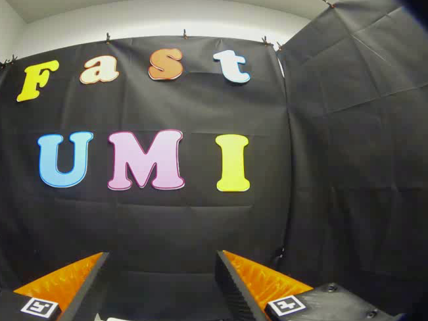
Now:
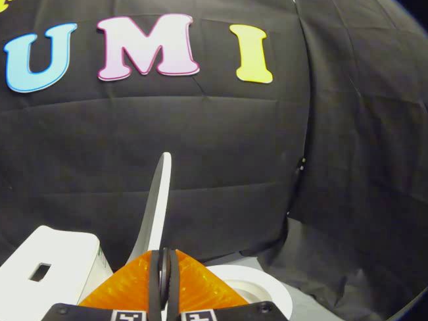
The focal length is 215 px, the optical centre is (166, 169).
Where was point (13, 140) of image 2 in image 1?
[42, 220]
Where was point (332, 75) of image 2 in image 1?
[310, 172]
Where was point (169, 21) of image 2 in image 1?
[164, 138]
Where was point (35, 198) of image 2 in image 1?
[52, 262]
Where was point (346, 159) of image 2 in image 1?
[318, 249]
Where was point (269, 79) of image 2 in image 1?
[246, 187]
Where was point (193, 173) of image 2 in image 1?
[176, 264]
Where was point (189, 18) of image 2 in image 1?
[180, 134]
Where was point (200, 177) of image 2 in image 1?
[180, 267]
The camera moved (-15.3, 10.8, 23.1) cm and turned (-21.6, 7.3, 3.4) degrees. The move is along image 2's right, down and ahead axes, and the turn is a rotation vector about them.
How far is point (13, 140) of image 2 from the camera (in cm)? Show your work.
In image 1: (42, 220)
Lens distortion: too large to triangulate
Estimated depth ≈ 62.8 cm
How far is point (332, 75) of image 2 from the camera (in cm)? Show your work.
In image 1: (310, 172)
Lens distortion: too large to triangulate
Estimated depth ≈ 60.7 cm
